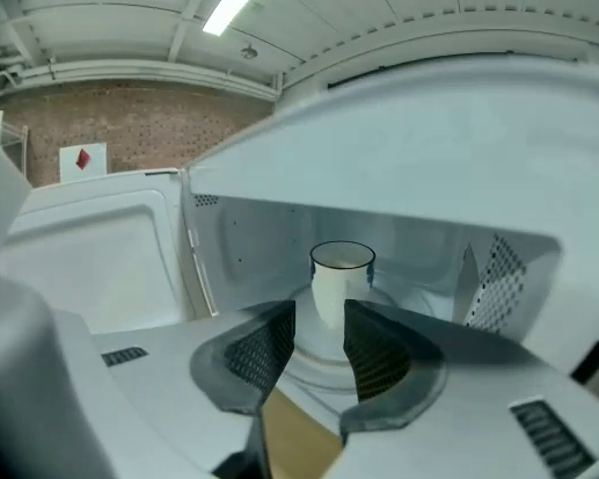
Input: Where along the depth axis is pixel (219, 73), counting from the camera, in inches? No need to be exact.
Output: 70
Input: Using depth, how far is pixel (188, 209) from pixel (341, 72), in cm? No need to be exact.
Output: 309
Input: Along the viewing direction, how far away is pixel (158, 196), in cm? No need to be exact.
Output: 19
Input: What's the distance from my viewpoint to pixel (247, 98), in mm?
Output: 2538
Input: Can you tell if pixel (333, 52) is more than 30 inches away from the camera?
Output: yes
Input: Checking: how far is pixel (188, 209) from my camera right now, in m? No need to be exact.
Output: 0.21
